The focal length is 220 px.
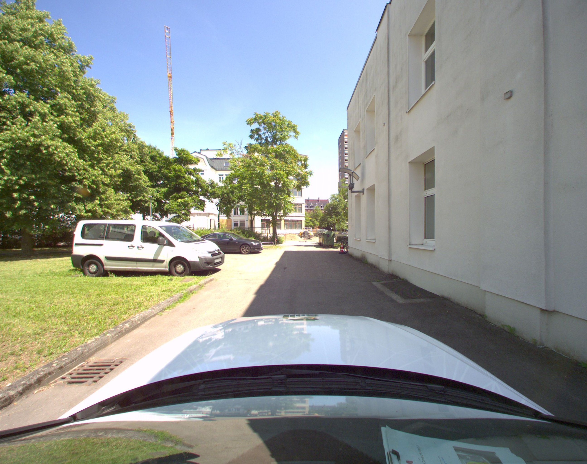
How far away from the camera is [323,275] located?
728 cm

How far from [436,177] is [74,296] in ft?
26.2

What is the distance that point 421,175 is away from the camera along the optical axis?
6068mm

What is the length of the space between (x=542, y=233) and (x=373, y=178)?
6434 mm

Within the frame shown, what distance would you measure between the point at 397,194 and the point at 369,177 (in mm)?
2866

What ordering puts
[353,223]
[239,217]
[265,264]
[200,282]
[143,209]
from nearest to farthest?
[200,282] < [265,264] < [353,223] < [143,209] < [239,217]

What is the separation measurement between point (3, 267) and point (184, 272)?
843 cm

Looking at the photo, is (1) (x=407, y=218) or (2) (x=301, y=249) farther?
(2) (x=301, y=249)

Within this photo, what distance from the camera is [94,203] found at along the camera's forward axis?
12.2 meters

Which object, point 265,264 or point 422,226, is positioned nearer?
point 422,226

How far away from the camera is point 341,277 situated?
6888mm

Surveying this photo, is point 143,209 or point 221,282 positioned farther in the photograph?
point 143,209

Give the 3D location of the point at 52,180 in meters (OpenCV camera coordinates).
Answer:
(-12.43, -2.51, 11.15)

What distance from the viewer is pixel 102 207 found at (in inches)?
508

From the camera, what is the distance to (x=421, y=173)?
609 cm

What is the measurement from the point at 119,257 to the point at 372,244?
907 centimetres

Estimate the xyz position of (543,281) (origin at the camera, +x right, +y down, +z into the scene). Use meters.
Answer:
(3.03, 0.62, 2.70)

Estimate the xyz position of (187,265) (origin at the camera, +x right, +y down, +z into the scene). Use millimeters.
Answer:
(-3570, 1122, 7147)

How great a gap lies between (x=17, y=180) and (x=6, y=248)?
15.4m

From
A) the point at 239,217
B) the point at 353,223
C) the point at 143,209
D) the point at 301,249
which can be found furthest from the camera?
the point at 239,217

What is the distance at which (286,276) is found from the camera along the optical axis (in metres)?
7.13

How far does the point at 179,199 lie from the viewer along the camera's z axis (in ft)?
69.8

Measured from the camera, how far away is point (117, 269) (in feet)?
23.9
